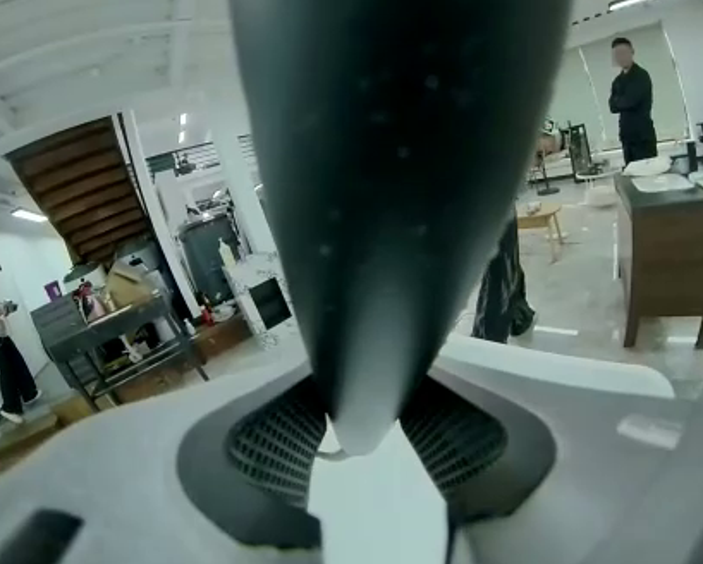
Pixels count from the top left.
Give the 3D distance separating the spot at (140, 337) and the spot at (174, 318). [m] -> 0.4m
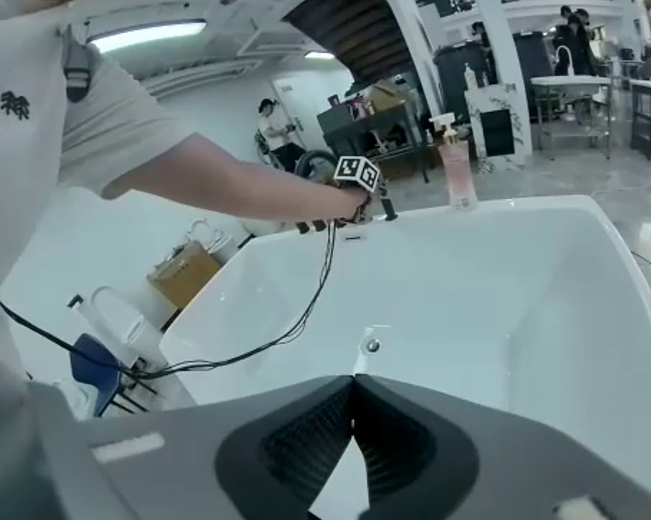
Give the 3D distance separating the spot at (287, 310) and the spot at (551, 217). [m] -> 1.2m
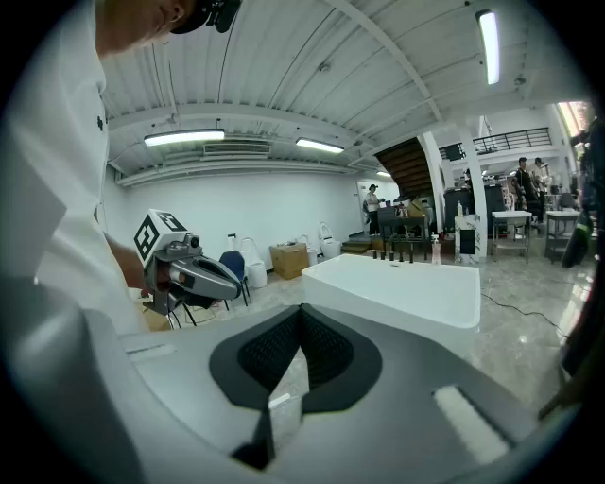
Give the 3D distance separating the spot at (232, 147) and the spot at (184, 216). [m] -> 1.7m
